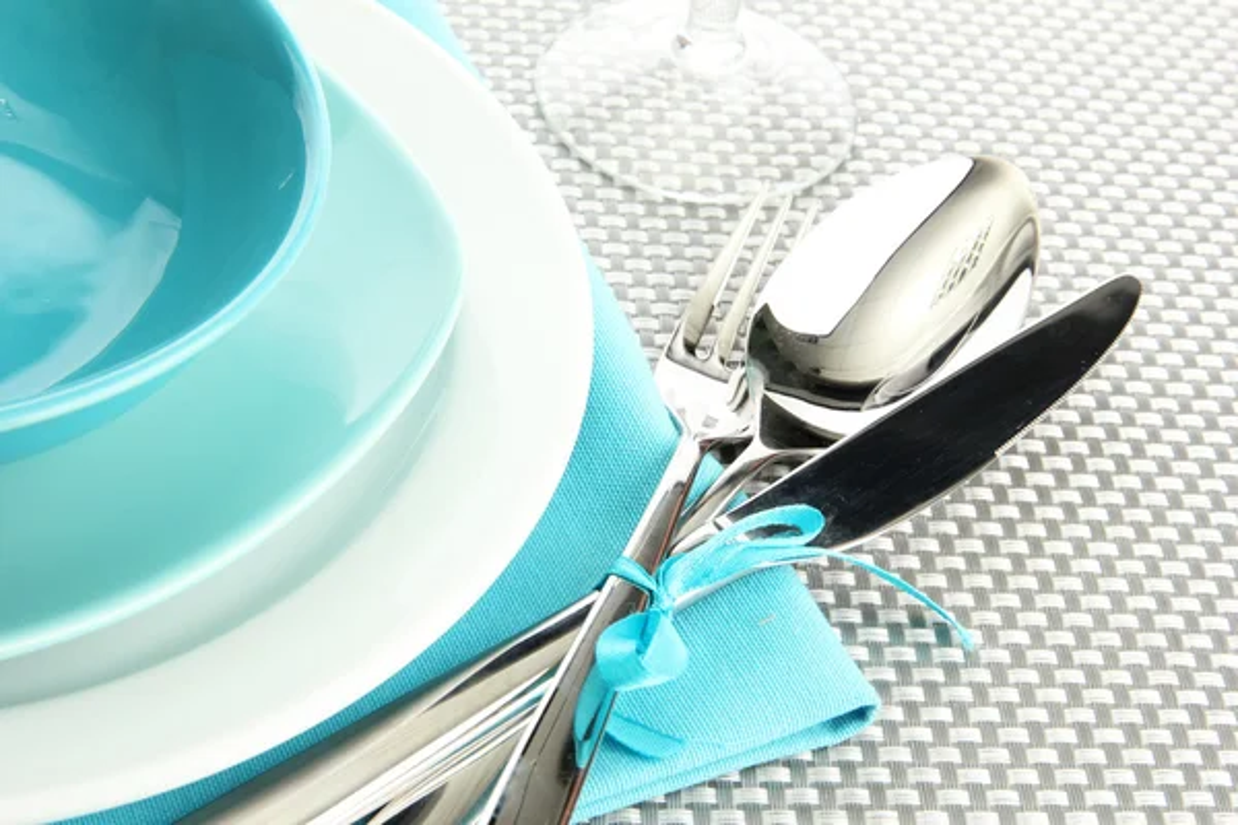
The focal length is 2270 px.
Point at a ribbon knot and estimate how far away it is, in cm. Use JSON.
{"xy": [677, 588], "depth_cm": 36.9}
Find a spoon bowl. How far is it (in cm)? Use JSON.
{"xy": [884, 308], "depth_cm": 42.6}
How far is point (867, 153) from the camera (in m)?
0.495
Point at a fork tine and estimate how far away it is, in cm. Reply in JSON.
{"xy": [750, 287], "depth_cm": 43.6}
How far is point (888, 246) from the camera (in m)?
0.436
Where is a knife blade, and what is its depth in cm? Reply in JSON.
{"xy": [950, 425], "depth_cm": 40.5}
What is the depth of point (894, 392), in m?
0.418
